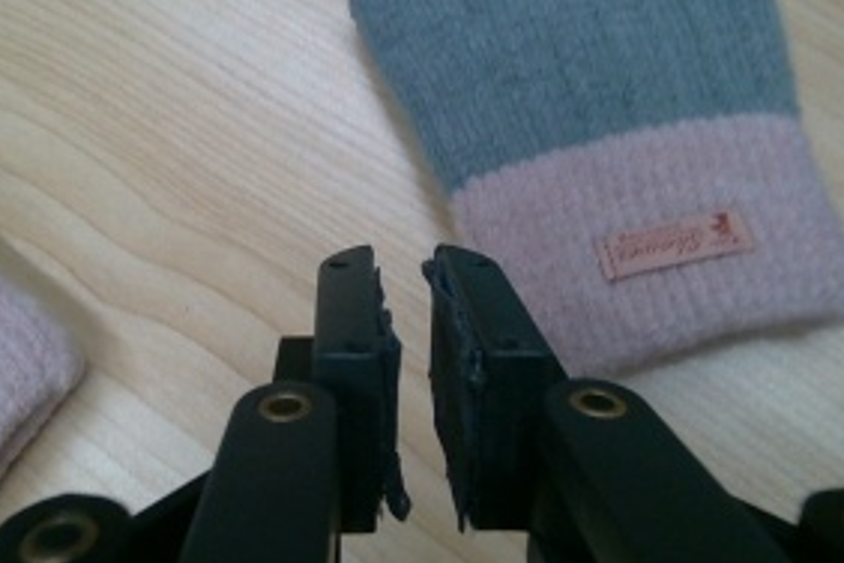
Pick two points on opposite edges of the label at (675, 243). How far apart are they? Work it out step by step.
True size ~ 3.4 cm
Endpoints: (598, 260), (744, 228)
Apparent size = sqrt((744 - 598)**2 + (260 - 228)**2) = 149 px
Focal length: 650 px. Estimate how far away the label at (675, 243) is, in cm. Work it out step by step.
Depth = focal length * true size / apparent size = 650 * 3.4 / 149 = 14.8 cm
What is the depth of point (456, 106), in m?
0.167
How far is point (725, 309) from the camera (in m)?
0.146
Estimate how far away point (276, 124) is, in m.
0.179
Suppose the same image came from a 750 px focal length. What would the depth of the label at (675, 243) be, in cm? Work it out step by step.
Depth = focal length * true size / apparent size = 750 * 3.4 / 149 = 17.1 cm
